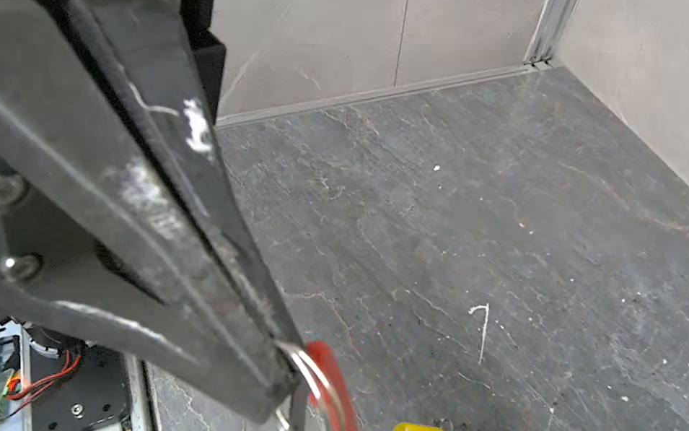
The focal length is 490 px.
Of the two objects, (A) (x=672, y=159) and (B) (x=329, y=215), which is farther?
(A) (x=672, y=159)

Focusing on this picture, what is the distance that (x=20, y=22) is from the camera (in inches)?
3.55

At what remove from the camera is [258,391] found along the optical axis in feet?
0.29

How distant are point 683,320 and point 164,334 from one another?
58.0cm

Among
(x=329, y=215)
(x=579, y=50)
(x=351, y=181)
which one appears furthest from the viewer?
(x=579, y=50)

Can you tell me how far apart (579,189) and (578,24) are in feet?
1.10

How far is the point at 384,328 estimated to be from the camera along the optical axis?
1.570 feet

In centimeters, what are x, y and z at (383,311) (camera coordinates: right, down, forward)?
(4.0, 9.5, 49.1)

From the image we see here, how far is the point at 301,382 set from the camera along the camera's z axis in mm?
97

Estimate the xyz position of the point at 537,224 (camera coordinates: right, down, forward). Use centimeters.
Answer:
(23.9, 1.3, 58.5)

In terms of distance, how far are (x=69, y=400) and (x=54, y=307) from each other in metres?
0.36

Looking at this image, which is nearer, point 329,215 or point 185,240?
point 185,240

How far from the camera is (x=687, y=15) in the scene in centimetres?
65.0

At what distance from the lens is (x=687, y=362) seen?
0.47 metres

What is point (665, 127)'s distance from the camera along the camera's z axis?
697 millimetres

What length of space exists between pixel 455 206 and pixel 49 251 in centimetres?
52.6

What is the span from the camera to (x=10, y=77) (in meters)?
0.09

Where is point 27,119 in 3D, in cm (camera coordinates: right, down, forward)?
(-5.1, -1.4, 8.5)

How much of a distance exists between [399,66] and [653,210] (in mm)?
433

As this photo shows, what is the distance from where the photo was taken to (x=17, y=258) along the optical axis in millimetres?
107

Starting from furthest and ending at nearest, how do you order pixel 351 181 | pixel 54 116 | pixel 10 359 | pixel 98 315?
pixel 351 181 > pixel 10 359 > pixel 98 315 > pixel 54 116
